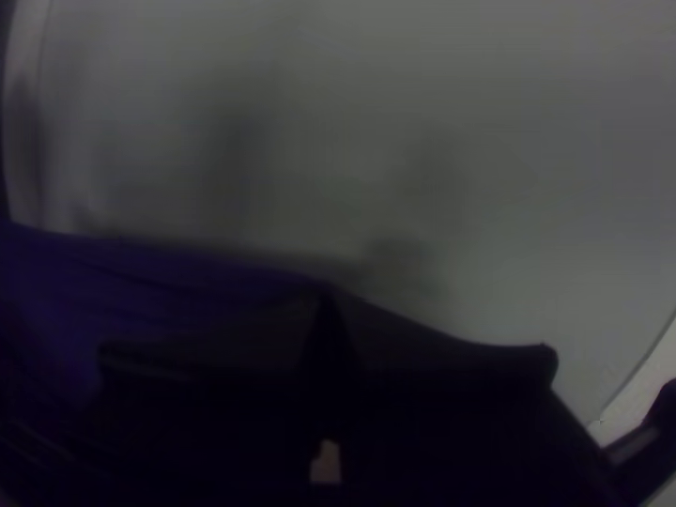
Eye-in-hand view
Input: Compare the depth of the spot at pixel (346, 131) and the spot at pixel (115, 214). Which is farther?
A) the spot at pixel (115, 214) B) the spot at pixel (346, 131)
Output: A)
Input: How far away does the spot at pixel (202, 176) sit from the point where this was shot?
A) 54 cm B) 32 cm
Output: A)
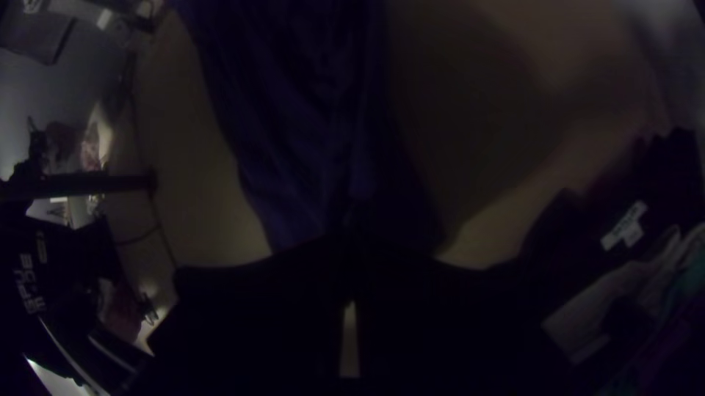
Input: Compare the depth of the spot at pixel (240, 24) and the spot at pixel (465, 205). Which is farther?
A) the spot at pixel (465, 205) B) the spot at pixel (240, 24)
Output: B)
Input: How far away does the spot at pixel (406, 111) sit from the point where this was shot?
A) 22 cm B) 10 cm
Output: A)
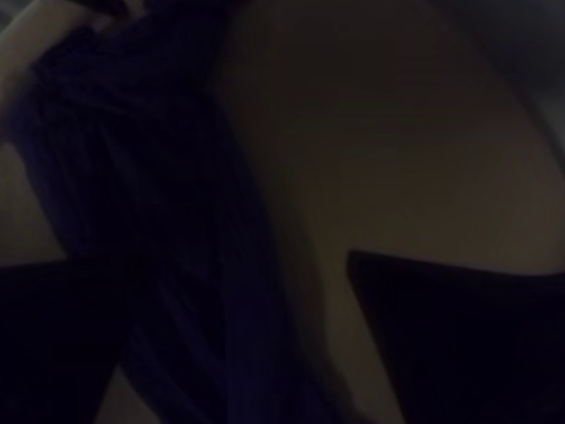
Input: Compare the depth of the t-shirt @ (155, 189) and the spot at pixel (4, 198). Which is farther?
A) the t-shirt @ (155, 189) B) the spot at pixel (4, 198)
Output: B)
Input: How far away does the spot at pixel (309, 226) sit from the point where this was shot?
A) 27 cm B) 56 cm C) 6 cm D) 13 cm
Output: A)
